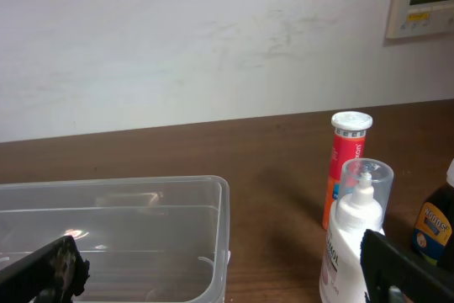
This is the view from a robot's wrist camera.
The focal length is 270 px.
(1) gap between jaw tips and the printed label at [432, 234]? Roughly is fine.
Solution: 26 cm
(2) Left or right of the claw is the dark bottle at [447, 226]?
Solution: Right
(3) What forward advance puts the fingertips level with the white bottle at [359, 206]? Roughly is fine.
Solution: 8 cm
(4) Along the approach direction, how far must the gripper still advance to reach the dark bottle at [447, 226]? Roughly is fine.
Solution: 11 cm
